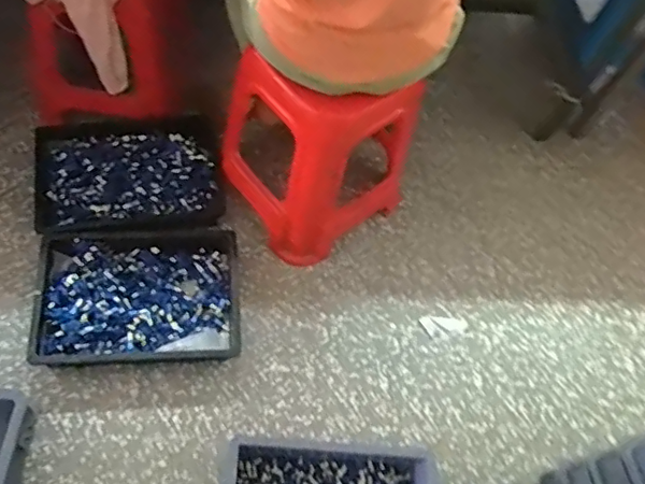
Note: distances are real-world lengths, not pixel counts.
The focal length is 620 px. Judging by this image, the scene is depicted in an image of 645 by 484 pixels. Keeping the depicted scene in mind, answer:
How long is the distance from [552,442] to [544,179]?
0.716 metres

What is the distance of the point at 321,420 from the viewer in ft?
4.425

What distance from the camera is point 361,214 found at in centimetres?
142.6

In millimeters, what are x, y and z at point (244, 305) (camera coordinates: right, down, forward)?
(-181, 148, 1429)

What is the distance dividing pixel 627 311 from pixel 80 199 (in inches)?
53.83

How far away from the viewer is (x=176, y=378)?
1.340 m

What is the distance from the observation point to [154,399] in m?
1.304

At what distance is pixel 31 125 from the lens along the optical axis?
1.596 meters

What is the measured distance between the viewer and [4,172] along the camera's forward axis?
5.009ft

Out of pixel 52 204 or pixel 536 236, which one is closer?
pixel 52 204

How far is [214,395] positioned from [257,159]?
645 mm

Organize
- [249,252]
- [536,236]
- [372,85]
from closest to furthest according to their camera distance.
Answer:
[372,85], [249,252], [536,236]

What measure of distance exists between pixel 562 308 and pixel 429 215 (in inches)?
15.59

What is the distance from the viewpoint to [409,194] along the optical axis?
166.7cm

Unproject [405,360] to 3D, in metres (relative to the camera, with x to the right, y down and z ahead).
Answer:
(0.191, 0.273, 1.438)

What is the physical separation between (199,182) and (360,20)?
2.067 ft

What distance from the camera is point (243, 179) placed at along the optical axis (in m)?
1.407

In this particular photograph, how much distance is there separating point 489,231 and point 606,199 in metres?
0.359

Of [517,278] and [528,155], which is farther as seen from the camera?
[528,155]

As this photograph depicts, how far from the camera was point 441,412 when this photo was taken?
139.2 centimetres

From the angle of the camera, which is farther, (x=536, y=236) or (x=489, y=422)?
(x=536, y=236)

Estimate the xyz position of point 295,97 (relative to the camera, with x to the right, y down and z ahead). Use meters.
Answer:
(-0.056, -0.293, 1.255)

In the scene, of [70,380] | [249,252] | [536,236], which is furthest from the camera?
[536,236]
